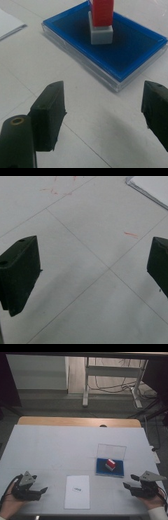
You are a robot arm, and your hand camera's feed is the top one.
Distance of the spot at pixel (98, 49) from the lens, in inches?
6 in
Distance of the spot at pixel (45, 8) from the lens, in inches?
10 in
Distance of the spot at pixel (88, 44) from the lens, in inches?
7 in
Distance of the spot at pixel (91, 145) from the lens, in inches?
5 in
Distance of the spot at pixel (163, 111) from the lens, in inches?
3 in
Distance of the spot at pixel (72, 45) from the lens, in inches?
7 in
